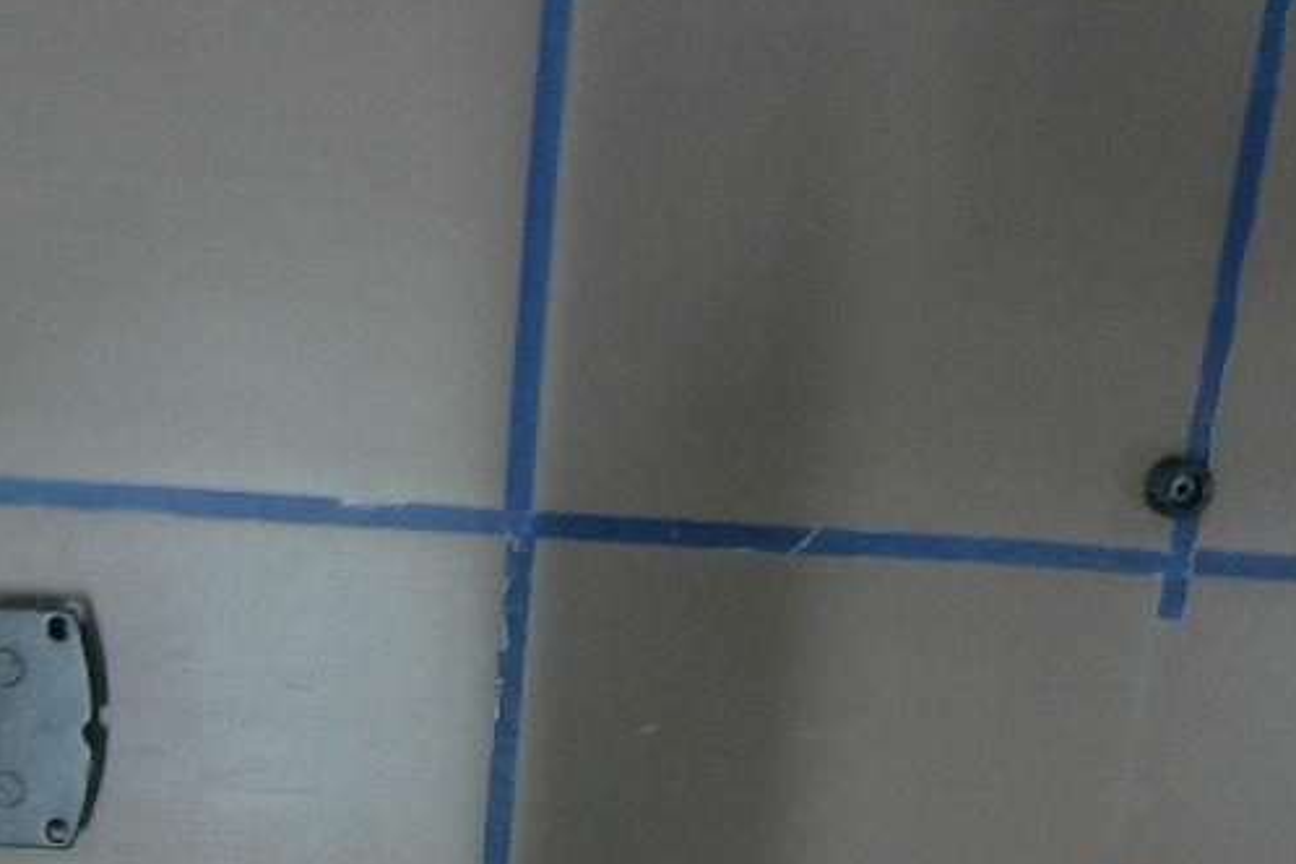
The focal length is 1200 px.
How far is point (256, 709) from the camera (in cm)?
40.1
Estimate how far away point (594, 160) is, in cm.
37.5
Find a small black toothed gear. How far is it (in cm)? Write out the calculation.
Position in the image: (1182, 482)
Opposite edges: (1146, 487), (1211, 487)
Span in the image = 1211 − 1146 = 65 px
Actual span ≈ 2.2 cm
Distance from the camera = focal length × actual span / span in the image = 1200 × 2.2 / 65 = 40.6 cm
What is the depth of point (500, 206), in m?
0.38
